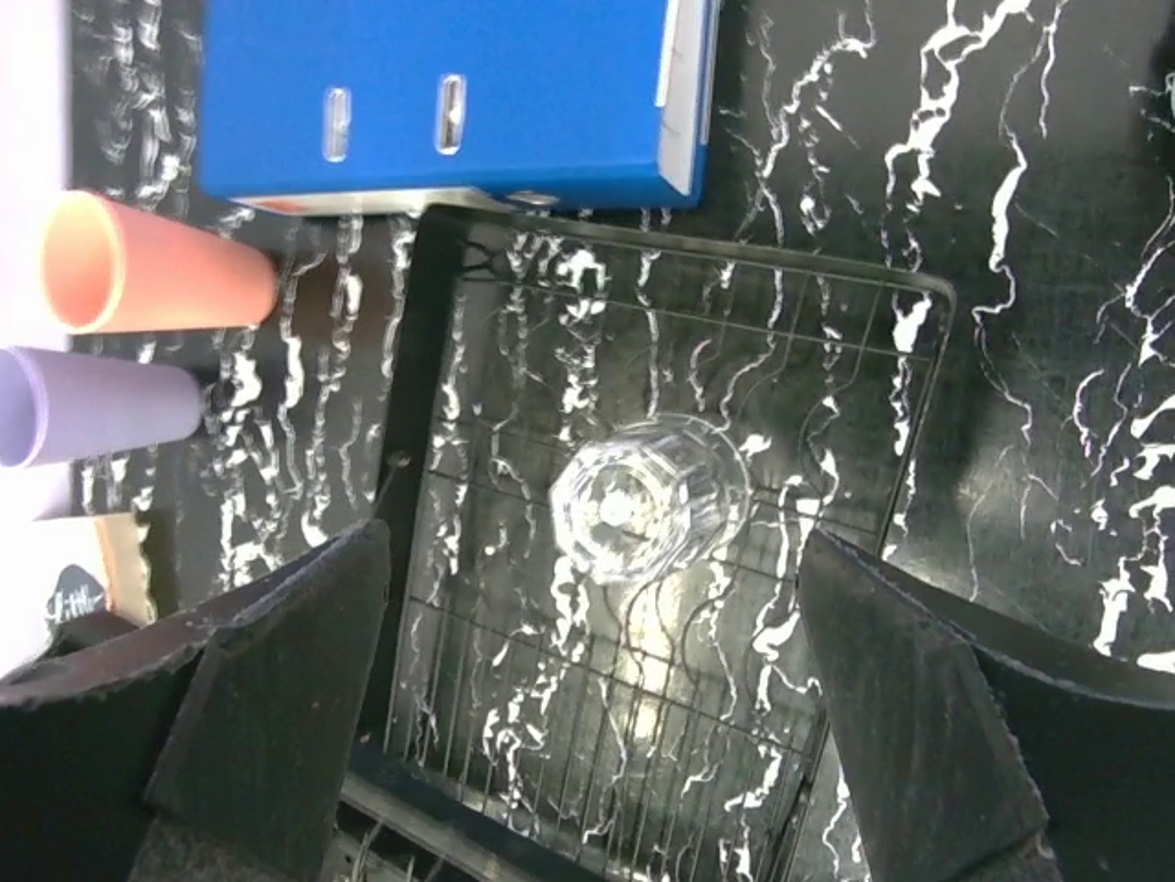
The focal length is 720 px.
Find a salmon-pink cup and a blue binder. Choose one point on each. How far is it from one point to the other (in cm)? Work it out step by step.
Salmon-pink cup: at (123, 271), depth ≈ 43.0 cm
Blue binder: at (360, 105), depth ≈ 40.4 cm
Offset across the image ≈ 17.5 cm
Depth offset = 43.0 - 40.4 = 2.6 cm
Straight-line distance = √(offset across the image² + depth offset²) = √(17.5² + 2.6²) = 17.7 cm
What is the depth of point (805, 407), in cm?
39.0
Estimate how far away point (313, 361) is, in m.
0.536
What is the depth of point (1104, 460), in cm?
33.4
